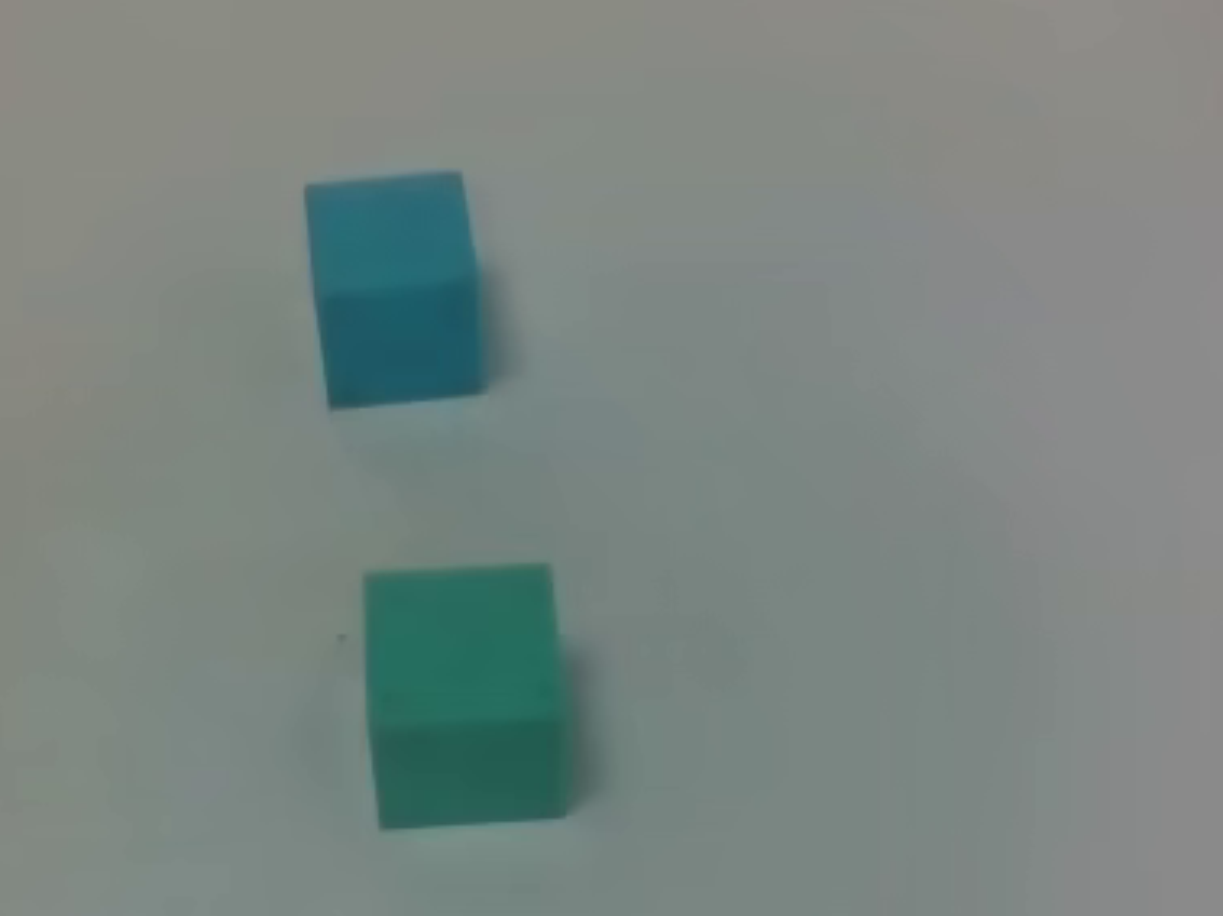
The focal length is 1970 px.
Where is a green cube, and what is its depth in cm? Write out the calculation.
Position in the image: (470, 733)
Opposite edges: (460, 572), (474, 824)
Apparent size = √((474 − 460)² + (824 − 572)²) = 252 px
Physical size ≈ 5.4 cm
Depth = focal length × physical size ÷ apparent size = 1970 × 5.4 ÷ 252 = 42.2 cm
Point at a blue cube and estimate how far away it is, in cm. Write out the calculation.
Position in the image: (389, 241)
Opposite edges: (386, 180), (408, 399)
Apparent size = √((408 − 386)² + (399 − 180)²) = 220 px
Physical size ≈ 5.5 cm
Depth = focal length × physical size ÷ apparent size = 1970 × 5.5 ÷ 220 = 49.2 cm
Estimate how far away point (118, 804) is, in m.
0.431
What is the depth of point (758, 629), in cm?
46.1
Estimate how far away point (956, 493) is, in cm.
48.8
